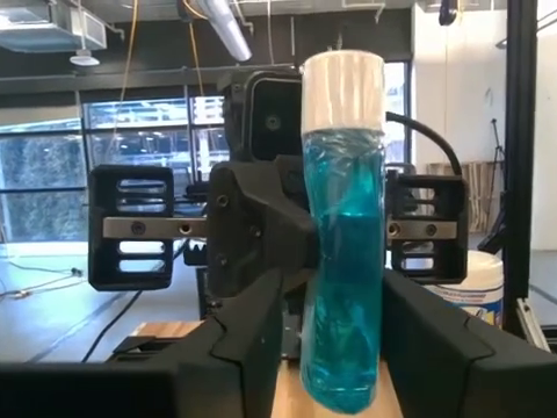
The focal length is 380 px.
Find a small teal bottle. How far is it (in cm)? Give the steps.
Position in the image: (342, 73)
Opposite edges: (317, 232), (384, 232)
Span in pixels = 384 - 317 = 67 px
Actual span ≈ 1.7 cm
Depth = focal length * actual span / span in pixels = 380 * 1.7 / 67 = 9.6 cm
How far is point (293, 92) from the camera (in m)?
0.194
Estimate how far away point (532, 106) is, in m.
0.608
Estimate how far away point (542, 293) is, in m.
3.047
